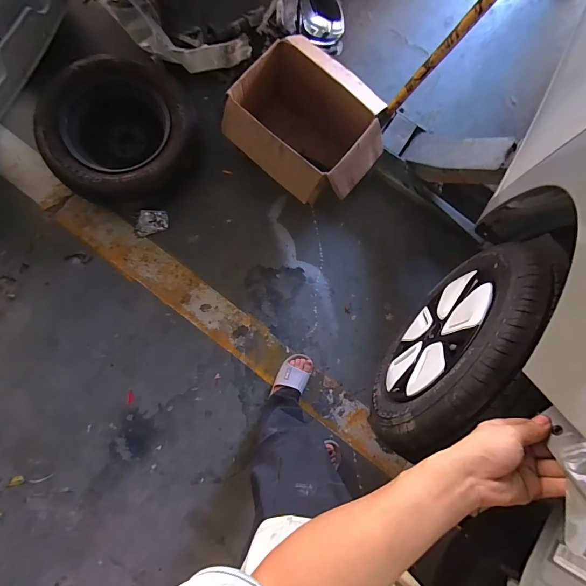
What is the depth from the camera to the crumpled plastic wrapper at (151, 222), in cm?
121.9
